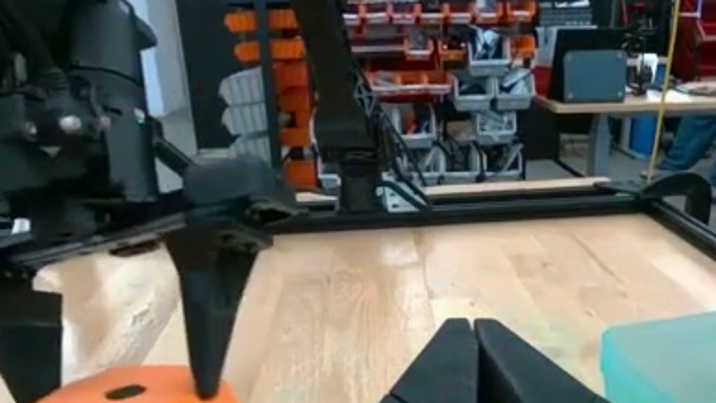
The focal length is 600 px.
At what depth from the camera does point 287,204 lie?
0.27 meters

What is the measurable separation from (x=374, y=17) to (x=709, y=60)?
270.4cm

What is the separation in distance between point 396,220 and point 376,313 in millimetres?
235

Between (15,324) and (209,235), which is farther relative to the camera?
(15,324)

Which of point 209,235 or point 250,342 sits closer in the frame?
point 209,235

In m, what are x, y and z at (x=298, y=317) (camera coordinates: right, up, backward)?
(-0.052, -0.103, -0.531)

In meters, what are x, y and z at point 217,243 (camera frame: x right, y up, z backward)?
(-0.060, -0.018, -0.262)

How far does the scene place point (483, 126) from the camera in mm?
2296

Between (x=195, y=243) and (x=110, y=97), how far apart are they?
0.267 ft

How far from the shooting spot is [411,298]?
21.81 inches

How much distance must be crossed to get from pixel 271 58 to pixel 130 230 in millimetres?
2449

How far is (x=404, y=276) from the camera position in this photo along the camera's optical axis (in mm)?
603

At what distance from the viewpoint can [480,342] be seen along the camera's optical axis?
0.296 feet

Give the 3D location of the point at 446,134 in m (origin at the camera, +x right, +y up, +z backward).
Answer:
(0.354, 0.264, -2.371)

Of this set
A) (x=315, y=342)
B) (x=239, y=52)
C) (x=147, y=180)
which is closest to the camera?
(x=147, y=180)

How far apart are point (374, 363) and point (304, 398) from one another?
65 mm

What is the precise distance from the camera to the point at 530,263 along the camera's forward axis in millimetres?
615

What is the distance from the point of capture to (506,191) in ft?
2.68

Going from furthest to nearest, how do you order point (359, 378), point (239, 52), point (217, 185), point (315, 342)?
1. point (239, 52)
2. point (315, 342)
3. point (359, 378)
4. point (217, 185)

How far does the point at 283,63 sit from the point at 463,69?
0.82 m

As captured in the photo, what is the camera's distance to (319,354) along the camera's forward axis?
0.47 metres

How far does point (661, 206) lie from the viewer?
0.72m

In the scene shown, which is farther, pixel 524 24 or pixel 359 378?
pixel 524 24
